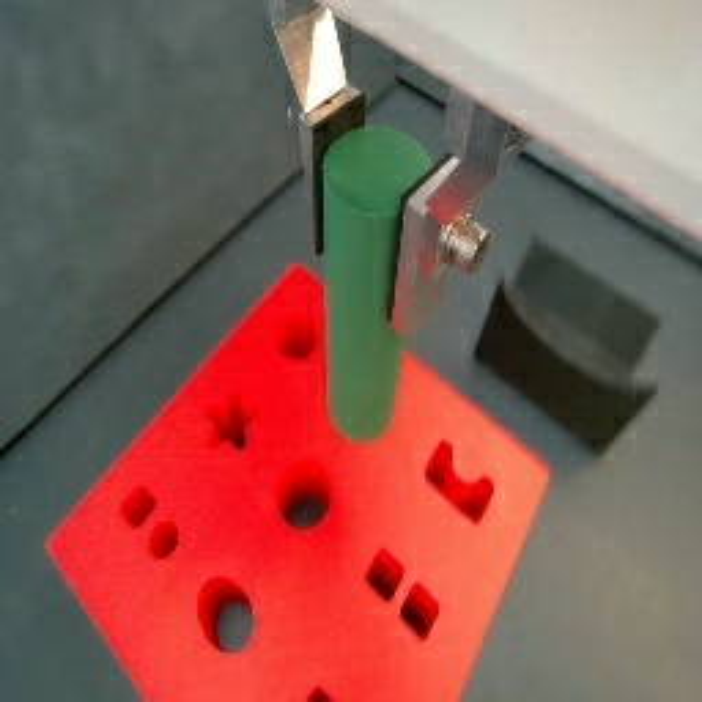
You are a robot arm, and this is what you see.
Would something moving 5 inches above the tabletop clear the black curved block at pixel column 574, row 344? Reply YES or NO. YES
